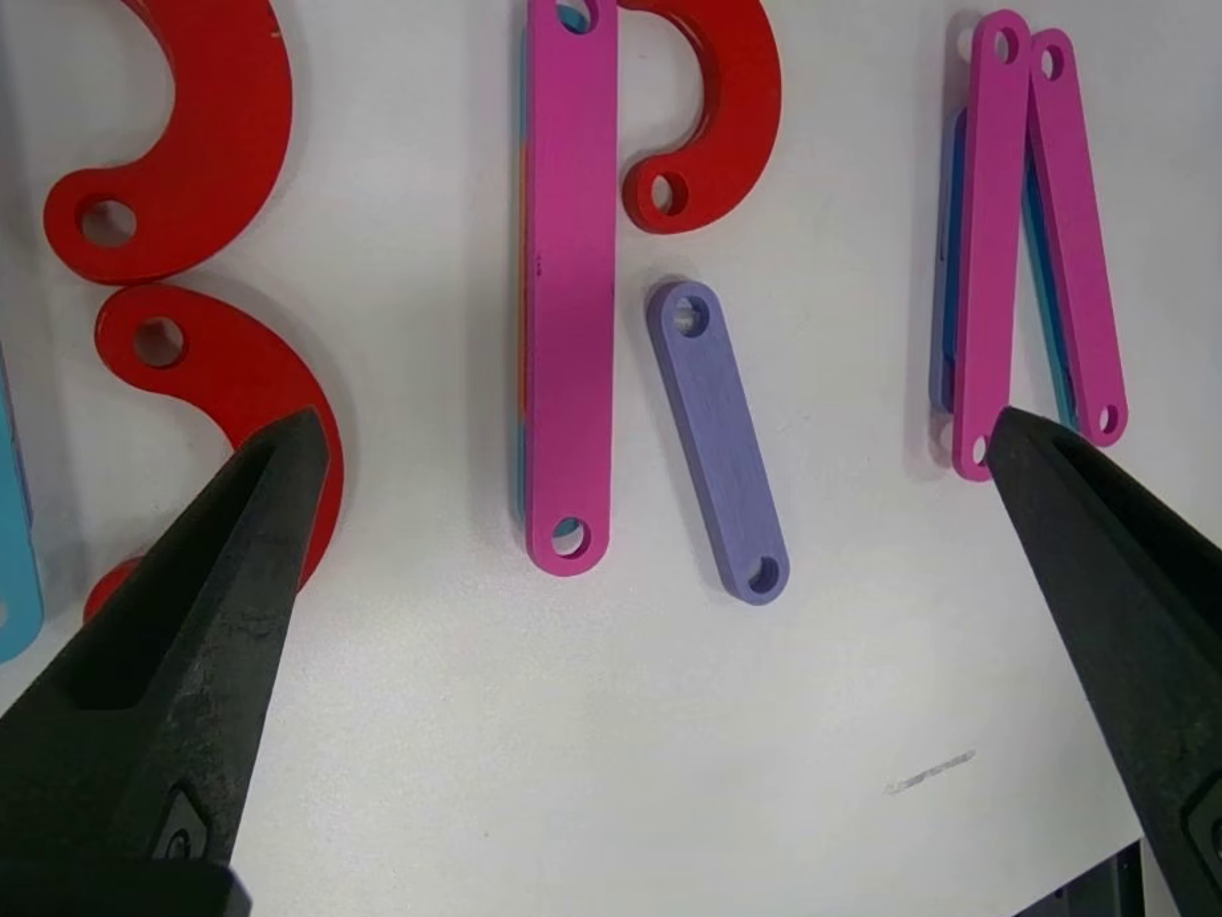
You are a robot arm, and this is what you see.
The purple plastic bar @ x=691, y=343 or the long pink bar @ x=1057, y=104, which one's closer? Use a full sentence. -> In the comparison between the long pink bar @ x=1057, y=104 and the purple plastic bar @ x=691, y=343, the closer to the camera is the purple plastic bar.
